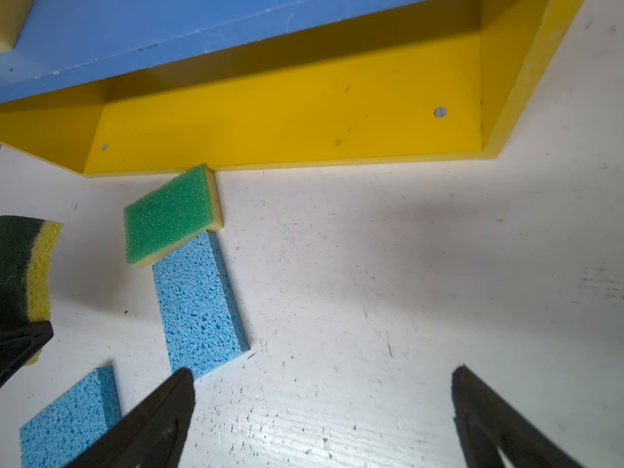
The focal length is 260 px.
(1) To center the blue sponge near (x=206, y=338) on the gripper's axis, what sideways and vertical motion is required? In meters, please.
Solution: To center the blue sponge near (x=206, y=338) on the tool axis, the gripper moves 0.10 meters left and 0.10 meters down.
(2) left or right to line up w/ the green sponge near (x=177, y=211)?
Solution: left
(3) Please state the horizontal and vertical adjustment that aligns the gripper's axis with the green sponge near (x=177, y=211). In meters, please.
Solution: The gripper should go 0.15 meters left and 0.02 meters down.
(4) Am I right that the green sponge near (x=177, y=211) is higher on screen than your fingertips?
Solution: Yes.
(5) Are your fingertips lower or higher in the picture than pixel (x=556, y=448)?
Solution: In the picture, the fingertips appear higher than pixel (x=556, y=448).
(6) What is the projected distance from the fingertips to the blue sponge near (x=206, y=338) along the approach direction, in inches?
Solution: It's 4 inches.
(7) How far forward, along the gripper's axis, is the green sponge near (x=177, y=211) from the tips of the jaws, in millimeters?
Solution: Estimated 197 millimeters.
